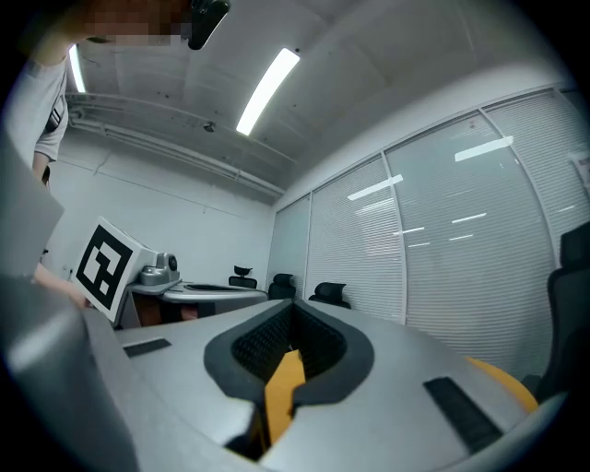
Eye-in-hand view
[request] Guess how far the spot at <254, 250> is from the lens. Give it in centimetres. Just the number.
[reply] 262.8
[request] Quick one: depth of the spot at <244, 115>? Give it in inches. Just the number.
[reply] 52.9
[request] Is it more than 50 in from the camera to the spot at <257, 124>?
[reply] yep
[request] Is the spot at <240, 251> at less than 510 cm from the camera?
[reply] yep
